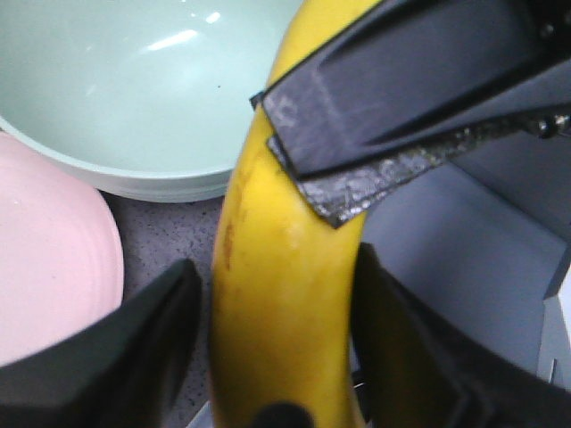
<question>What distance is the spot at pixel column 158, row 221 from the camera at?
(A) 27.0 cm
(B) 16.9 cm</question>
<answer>A</answer>
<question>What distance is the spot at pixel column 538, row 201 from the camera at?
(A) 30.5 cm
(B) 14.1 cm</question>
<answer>A</answer>
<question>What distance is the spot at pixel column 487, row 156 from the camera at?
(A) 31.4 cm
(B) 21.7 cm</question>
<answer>A</answer>
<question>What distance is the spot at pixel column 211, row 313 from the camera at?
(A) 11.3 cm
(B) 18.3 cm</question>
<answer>A</answer>
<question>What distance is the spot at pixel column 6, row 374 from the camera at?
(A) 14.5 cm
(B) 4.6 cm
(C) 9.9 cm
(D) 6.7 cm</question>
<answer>D</answer>
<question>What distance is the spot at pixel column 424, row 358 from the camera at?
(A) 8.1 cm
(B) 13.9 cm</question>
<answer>A</answer>
